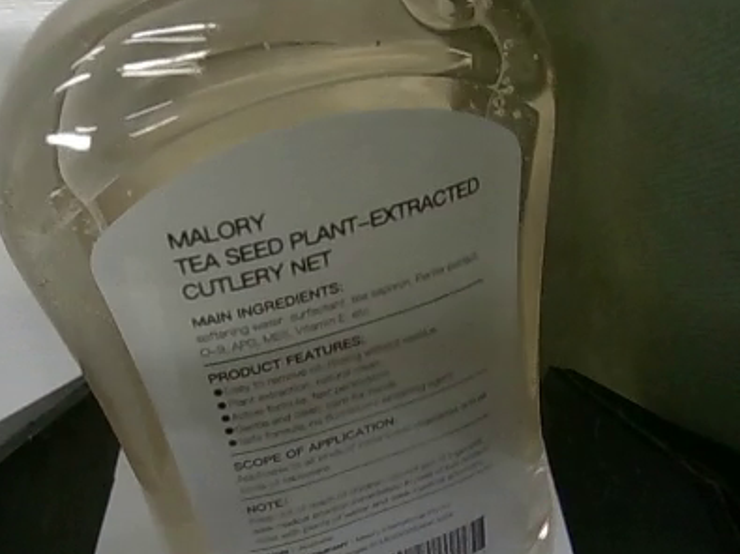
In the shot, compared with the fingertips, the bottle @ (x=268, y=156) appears higher.
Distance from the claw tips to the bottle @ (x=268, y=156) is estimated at 6.2 centimetres.
